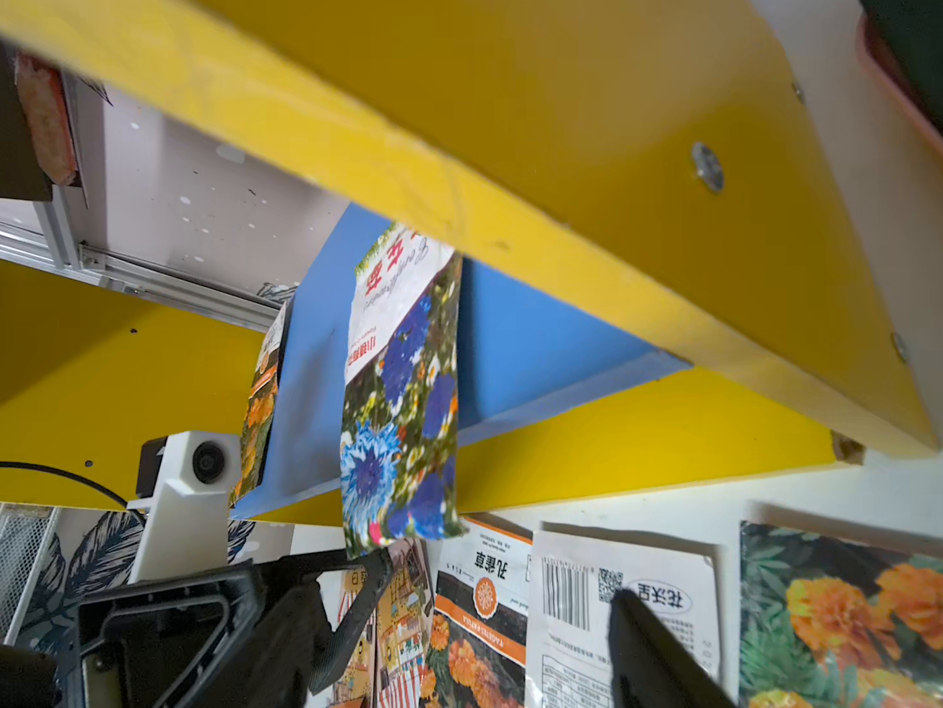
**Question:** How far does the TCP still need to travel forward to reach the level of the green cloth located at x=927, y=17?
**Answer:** 14.3 cm

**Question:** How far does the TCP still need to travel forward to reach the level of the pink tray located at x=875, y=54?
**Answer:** 15.4 cm

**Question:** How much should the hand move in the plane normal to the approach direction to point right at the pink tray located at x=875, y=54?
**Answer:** Right 17.3 cm; up 11.3 cm

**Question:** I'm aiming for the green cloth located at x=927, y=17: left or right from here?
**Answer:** Right

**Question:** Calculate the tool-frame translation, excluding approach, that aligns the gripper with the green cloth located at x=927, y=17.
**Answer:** Right 17.9 cm; up 12.3 cm

